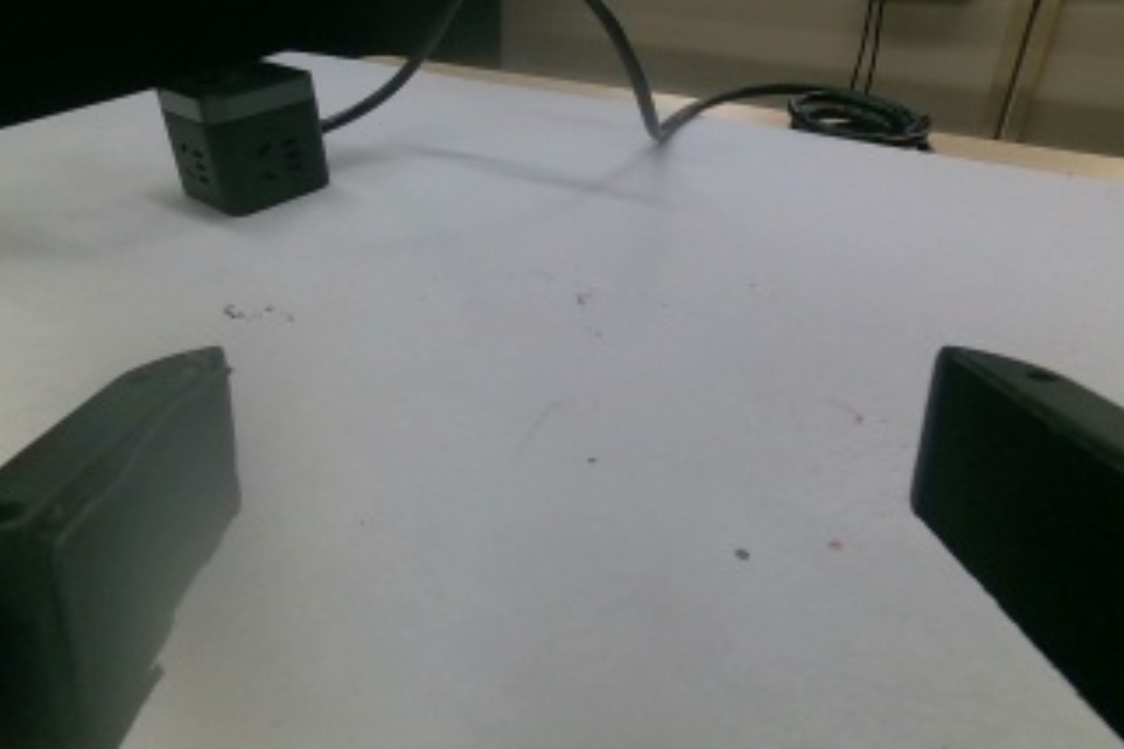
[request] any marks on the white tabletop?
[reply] Yes, it has scattered dark specks and scuffs, plus a small reddish spot.
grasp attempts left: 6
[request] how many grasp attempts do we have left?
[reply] 6 attempts
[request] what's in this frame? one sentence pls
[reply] A white tabletop seen between two dark gripper fingers, with a dark cube-shaped power socket and black cable toward the back.
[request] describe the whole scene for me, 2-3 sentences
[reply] Two dark gripper fingers sit open at the left and right edges over a white tabletop, with nothing held between them. A dark cube-shaped power socket is at the back left, and a black cable runs along the back to a coil near the far edge. Beyond the table there's a beige background, with a large black shape at the top left.
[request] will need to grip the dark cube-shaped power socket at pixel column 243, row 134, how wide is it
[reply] 0.069 meters
